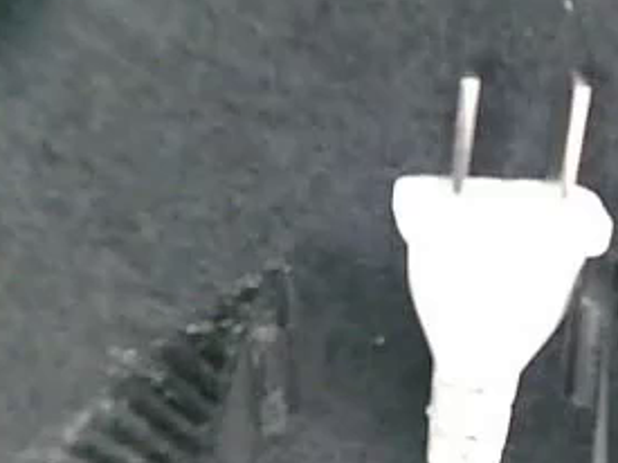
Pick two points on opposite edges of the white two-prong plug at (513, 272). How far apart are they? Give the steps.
True span: about 2.0 cm
Edges: (411, 286), (582, 263)
Span in the image = sqrt((582 - 411)^2 + (286 - 263)^2) = 173 px
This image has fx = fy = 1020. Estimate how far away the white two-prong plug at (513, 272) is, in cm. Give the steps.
Depth = focal length * true span / span in the image = 1020 * 2.0 / 173 = 11.8 cm
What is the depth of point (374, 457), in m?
0.137
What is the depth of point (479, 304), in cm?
11.6
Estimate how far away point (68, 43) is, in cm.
11.1
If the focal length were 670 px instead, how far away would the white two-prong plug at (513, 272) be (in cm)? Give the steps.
Depth = focal length * true span / span in the image = 670 * 2.0 / 173 = 7.7 cm
